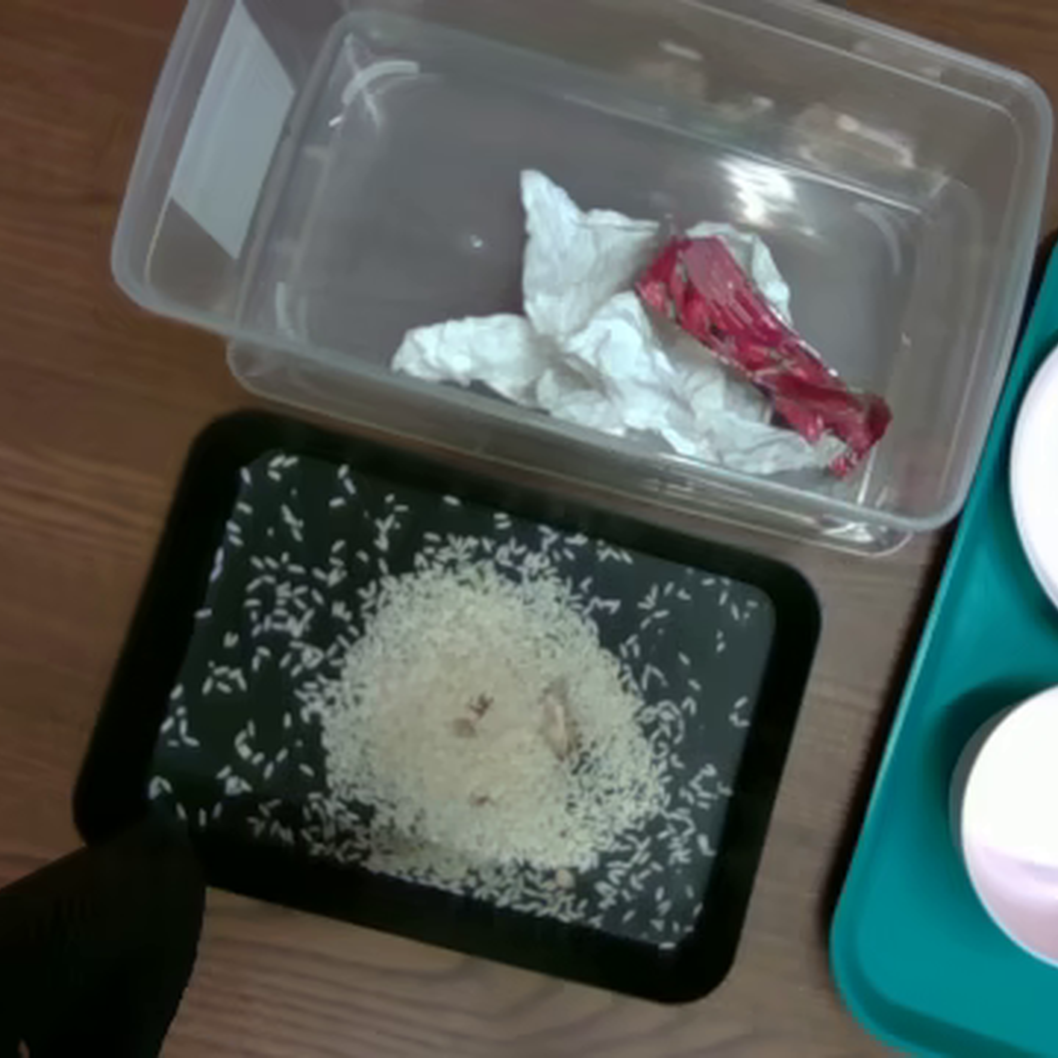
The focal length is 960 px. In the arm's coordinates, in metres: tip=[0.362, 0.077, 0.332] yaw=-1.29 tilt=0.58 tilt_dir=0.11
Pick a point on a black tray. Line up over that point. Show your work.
Black tray: pixel (257, 868)
Spot straight below the gripper: (575, 689)
Offset right in the image ≈ -0.135 m
Offset up in the image ≈ -0.076 m
Image right, in the arm's axes = (cos(yaw), sin(yaw)) = (cos(-1.29), sin(-1.29)) = (0.277, -0.961)
Image up, in the arm's axes = (-sin(yaw), cos(yaw)) = (0.961, 0.277)
Move = offset right × image right + offset up × image up = -0.135 × (0.277, -0.961) + (-0.076) × (0.961, 0.277) = (-0.110, 0.109) m
Goal = tip + move = (0.362, 0.077) + (-0.110, 0.109) = (0.252, 0.186) m
Distance to move = √((-0.110)² + 0.109²) = 0.155 m
Lined up to begin with (within 0.02 m)? 0.155 ≥ 0.02, so no
